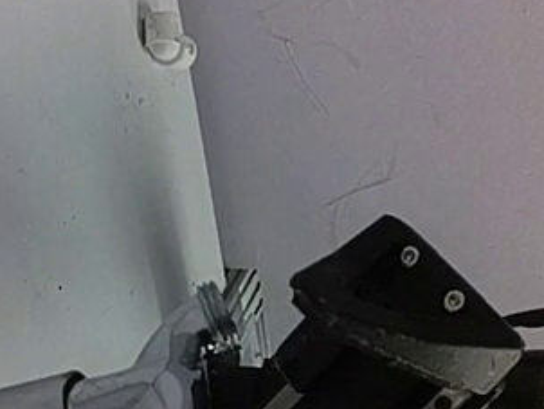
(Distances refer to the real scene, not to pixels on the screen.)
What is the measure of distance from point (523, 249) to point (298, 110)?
0.328 meters

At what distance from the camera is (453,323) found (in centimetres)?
17.3

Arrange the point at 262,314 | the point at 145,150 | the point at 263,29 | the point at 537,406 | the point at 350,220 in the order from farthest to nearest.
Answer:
the point at 262,314, the point at 350,220, the point at 263,29, the point at 145,150, the point at 537,406

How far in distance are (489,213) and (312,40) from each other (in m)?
0.294

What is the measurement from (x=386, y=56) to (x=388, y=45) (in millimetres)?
13

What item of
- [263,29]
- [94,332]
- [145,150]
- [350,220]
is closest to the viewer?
[94,332]

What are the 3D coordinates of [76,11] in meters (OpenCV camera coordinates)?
(-0.156, -0.159, 0.467)

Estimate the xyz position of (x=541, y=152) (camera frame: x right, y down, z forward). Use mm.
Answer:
(316, -62, 672)

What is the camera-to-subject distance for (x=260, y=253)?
2.689 feet

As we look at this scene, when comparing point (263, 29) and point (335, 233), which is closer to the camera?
point (263, 29)

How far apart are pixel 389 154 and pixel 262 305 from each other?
0.955 ft

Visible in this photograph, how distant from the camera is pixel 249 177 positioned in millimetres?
774

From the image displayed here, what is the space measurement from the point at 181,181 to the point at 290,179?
0.517 feet

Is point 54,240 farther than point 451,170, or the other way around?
point 451,170

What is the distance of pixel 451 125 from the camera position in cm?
68.7

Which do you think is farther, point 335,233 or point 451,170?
point 335,233

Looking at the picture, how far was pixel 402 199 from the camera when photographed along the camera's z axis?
0.740m

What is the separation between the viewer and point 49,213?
433 millimetres

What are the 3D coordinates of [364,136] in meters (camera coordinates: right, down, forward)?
(0.110, -0.080, 0.717)

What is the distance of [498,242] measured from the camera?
0.731 metres

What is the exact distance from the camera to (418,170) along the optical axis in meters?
0.719

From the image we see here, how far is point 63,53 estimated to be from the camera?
44.9 cm

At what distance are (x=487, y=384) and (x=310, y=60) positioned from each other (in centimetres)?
56.2
